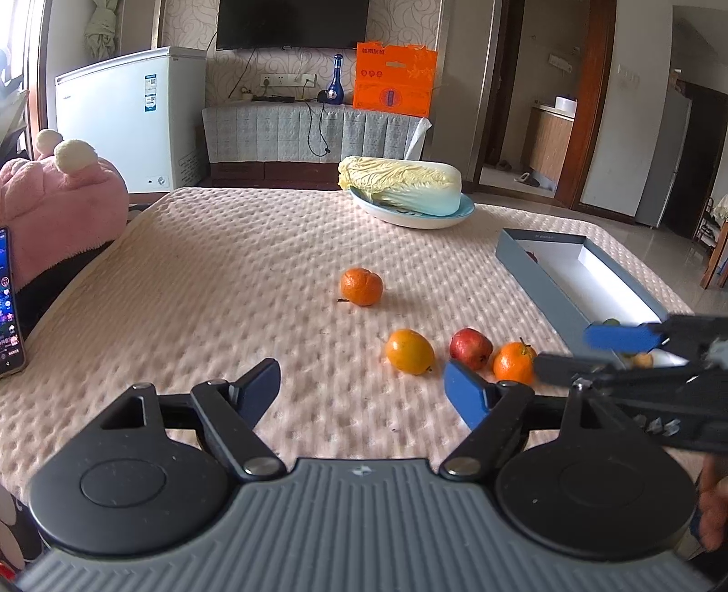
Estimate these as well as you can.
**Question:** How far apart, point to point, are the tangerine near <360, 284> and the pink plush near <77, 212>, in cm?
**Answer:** The 3D distance between the tangerine near <360, 284> and the pink plush near <77, 212> comes to 34 cm.

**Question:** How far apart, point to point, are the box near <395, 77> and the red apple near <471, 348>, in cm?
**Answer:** The 3D distance between the box near <395, 77> and the red apple near <471, 348> comes to 168 cm.

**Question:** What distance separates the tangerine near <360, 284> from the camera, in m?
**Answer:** Along the camera's viewing axis, the tangerine near <360, 284> is 0.32 m out.

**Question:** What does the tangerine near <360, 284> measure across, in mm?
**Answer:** Edge to edge, the tangerine near <360, 284> spans 42 mm.

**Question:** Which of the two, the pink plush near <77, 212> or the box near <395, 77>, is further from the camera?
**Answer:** Of the pair the pink plush near <77, 212> and the box near <395, 77>, the one farther out is the box.

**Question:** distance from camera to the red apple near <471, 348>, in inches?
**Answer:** The red apple near <471, 348> sits 10 in from the camera.

